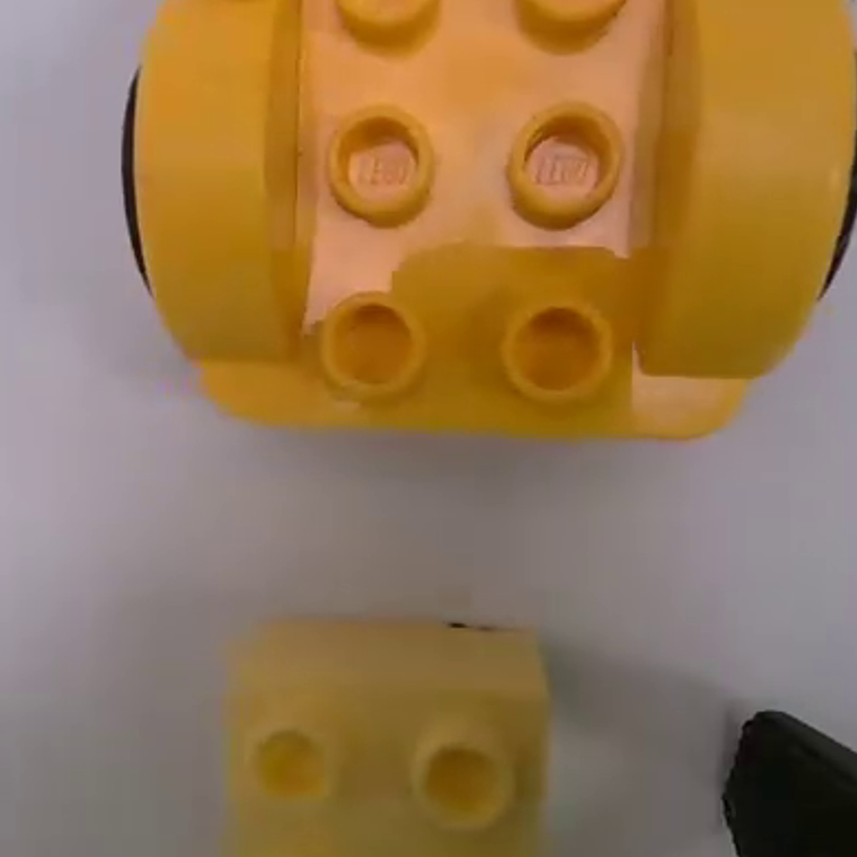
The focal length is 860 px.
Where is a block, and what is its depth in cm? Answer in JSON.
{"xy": [388, 743], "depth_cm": 8.5}
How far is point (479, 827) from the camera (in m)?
0.083
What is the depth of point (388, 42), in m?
0.074
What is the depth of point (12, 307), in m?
0.107
